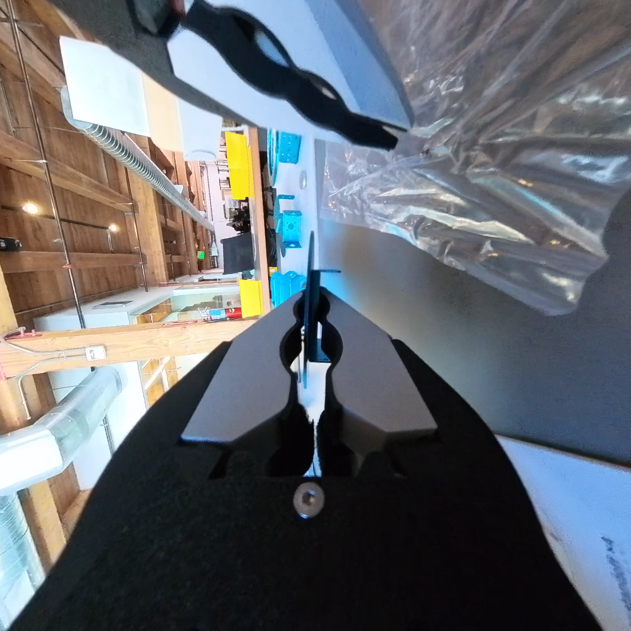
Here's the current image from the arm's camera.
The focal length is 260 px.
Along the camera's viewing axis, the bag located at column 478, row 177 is 3.8 in out.
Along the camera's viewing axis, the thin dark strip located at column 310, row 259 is 4.7 in out.
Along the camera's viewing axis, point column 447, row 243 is 4.5 in out.
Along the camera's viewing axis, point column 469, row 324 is 4.2 in out.
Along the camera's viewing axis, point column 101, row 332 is 90.4 in out.
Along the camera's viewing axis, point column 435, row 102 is 4.5 in out.
